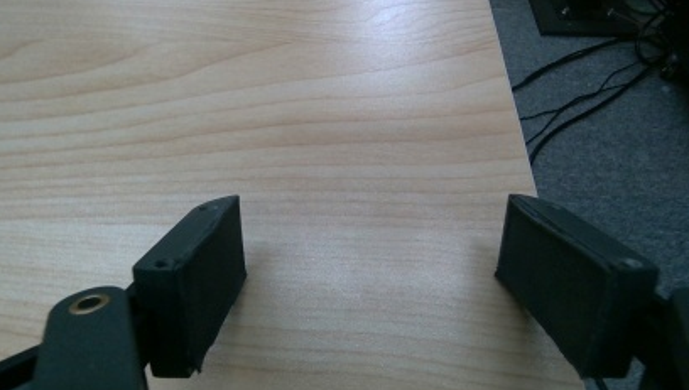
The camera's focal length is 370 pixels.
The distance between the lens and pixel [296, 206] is 12cm.
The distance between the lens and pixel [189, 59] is 15cm.
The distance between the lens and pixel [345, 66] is 15cm.
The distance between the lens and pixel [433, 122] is 13cm.
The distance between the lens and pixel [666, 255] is 85cm.
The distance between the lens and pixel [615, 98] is 110cm.
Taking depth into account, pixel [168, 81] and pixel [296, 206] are 8cm apart.
